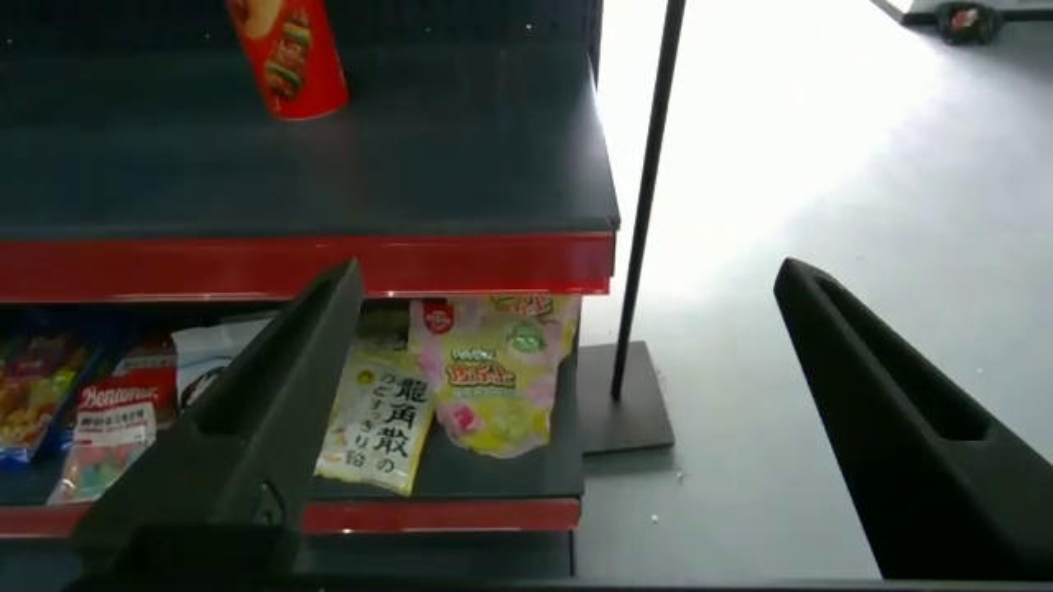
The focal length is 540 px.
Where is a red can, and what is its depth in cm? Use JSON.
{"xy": [295, 48], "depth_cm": 39.8}
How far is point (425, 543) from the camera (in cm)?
99.4
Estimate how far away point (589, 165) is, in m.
0.382
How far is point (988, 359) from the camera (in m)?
1.341
